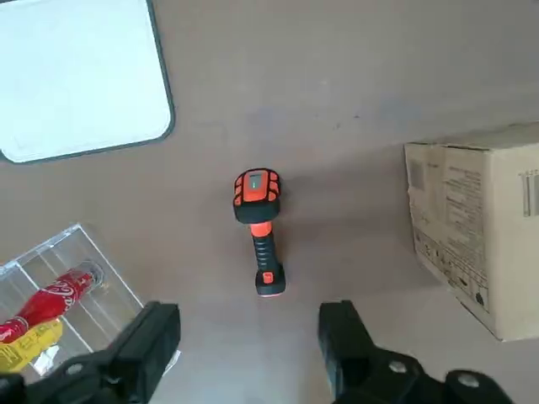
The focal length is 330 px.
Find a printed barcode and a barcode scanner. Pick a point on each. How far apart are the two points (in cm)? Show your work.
Printed barcode: at (416, 167), depth ≈ 48.0 cm
Barcode scanner: at (257, 188), depth ≈ 48.1 cm
Difference across the image ≈ 23.7 cm
Depth difference = 48.1 - 48.0 = 0.1 cm
Total distance = sqrt(difference across the image^2 + depth difference^2) = sqrt(23.7^2 + 0.1^2) = 23.7 cm
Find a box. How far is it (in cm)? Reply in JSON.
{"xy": [474, 180], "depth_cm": 32.7}
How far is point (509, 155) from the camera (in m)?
0.295
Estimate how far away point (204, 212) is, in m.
0.565
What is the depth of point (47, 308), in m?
0.471
